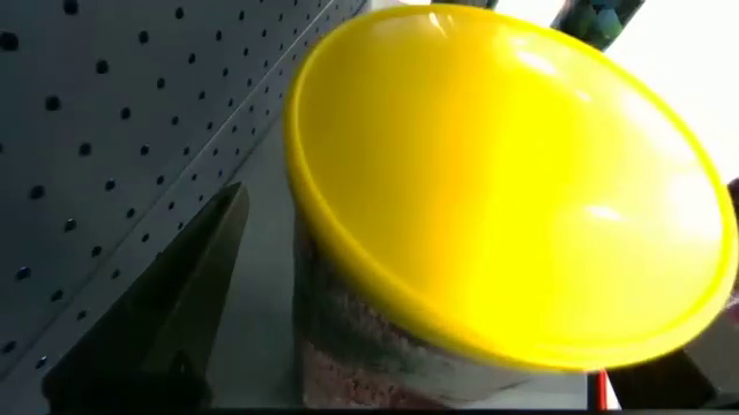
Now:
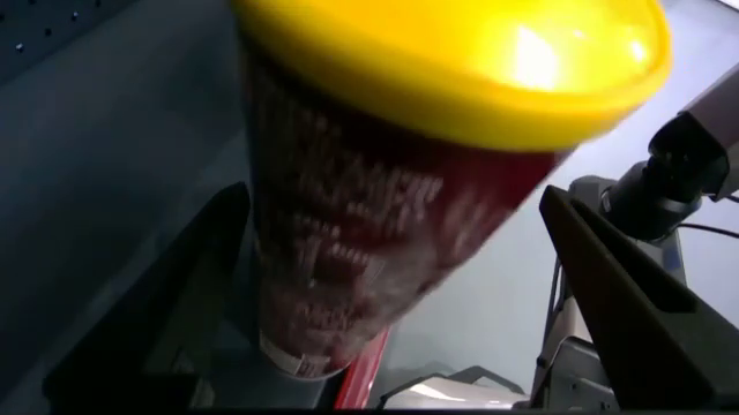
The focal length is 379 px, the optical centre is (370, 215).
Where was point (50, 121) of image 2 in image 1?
[233, 316]
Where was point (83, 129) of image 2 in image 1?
[267, 321]
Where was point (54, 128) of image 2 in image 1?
[239, 325]
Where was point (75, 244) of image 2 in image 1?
out of view
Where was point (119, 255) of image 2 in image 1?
out of view
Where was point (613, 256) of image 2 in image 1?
on the gripper
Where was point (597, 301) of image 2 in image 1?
on the gripper
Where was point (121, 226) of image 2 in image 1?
out of view
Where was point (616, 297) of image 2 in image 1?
on the gripper
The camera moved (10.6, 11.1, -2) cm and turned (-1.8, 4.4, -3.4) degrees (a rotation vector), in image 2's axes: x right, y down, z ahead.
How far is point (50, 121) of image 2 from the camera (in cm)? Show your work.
Match in image 1: (233, 316)
Lens distortion: small
Corrected for the turn = (233, 316) rotated by (1.8, -4.4, 3.4) degrees = (195, 297)
Disparity in y = 297 - 121 = 176 px
Pixels from centre = 297 - 215 = 82 px
Depth = (focal length · move down - pixels from centre · move ahead) / disparity = (379 · 11.1 - 82 · (-2)) / 176 = (4206.9 - (-164)) / 176 = 4370.9 / 176 = 24.8 cm
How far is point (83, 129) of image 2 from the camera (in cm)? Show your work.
Match in image 1: (267, 321)
Lens distortion: small
Corrected for the turn = (267, 321) rotated by (1.8, -4.4, 3.4) degrees = (230, 303)
Disparity in y = 303 - 129 = 174 px
Pixels from centre = 303 - 215 = 88 px
Depth = (focal length · move down - pixels from centre · move ahead) / disparity = (379 · 11.1 - 88 · (-2)) / 174 = (4206.9 - (-176)) / 174 = 4382.9 / 174 = 25.2 cm
